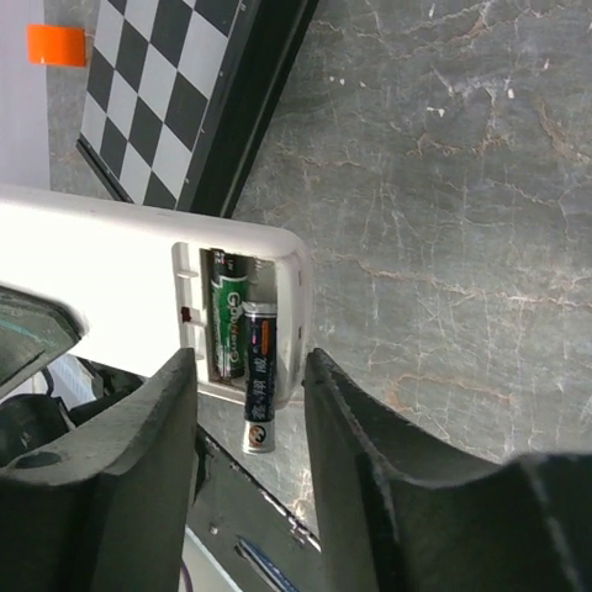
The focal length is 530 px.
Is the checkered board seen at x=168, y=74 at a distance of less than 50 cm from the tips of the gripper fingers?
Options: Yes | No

Yes

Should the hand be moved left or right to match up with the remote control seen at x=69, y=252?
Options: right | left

left

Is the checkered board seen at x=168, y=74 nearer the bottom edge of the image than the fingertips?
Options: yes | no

no

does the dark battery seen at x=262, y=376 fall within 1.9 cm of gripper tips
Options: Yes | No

Yes

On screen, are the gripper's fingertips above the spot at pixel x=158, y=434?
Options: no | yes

yes

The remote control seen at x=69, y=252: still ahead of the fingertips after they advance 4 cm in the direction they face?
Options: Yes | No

No

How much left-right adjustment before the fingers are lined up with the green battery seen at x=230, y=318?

0.6 cm left.

